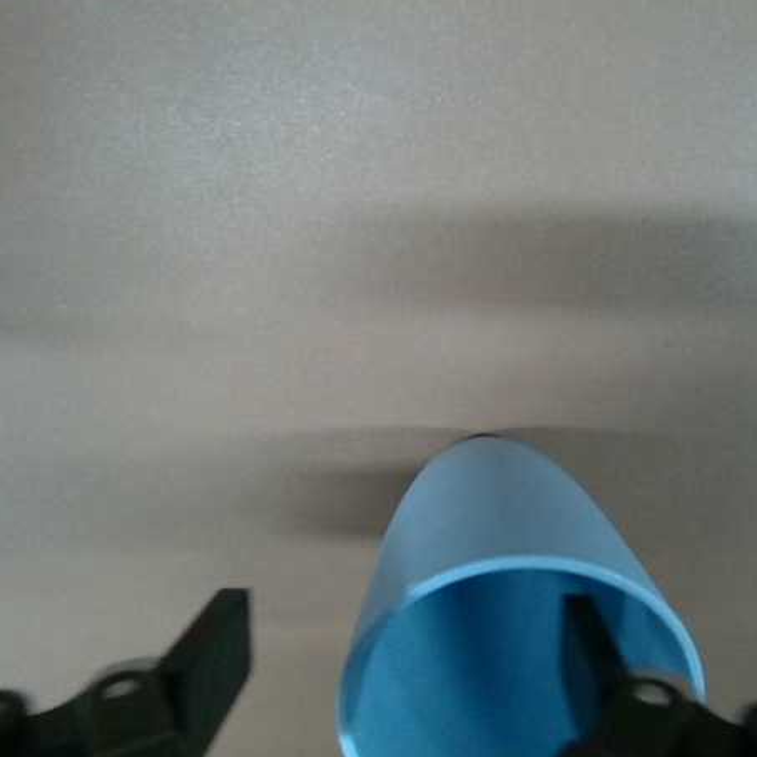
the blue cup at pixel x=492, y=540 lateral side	Right.
